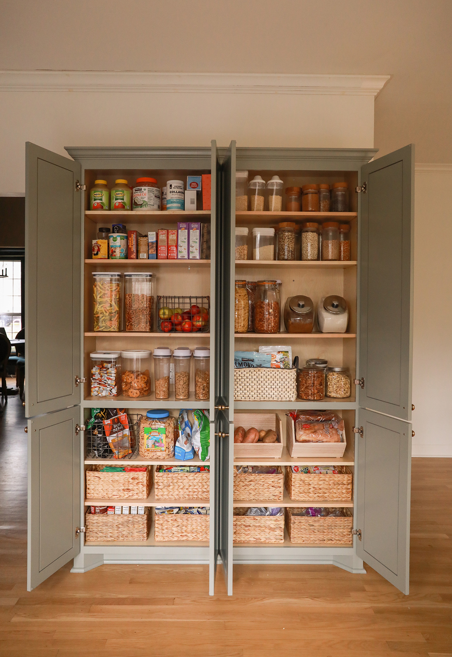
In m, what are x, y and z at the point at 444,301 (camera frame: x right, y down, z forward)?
(2.25, -0.28, 4.30)

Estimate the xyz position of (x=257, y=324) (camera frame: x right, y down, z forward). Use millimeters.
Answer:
(181, -24, 2369)

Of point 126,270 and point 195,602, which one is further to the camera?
point 126,270

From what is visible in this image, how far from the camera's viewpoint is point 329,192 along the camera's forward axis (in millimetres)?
2363

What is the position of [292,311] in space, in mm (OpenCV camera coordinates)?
(375, -94, 2367)

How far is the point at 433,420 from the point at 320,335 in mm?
2759

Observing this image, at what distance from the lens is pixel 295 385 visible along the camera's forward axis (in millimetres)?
2391

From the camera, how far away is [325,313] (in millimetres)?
2365

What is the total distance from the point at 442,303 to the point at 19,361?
607 centimetres

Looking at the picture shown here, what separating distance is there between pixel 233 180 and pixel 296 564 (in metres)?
2.16

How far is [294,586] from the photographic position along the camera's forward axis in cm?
222

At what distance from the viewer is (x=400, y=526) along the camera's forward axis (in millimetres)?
2041

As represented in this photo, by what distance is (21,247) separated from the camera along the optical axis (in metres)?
7.86

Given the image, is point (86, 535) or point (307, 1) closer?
point (307, 1)

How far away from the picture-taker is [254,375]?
93.0 inches

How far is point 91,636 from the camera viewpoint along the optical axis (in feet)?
6.16

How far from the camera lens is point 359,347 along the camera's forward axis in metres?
2.31

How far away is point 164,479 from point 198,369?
2.13 ft

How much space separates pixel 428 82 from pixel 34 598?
12.2 ft

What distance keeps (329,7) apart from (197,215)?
1181 millimetres

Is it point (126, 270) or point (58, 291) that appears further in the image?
point (126, 270)
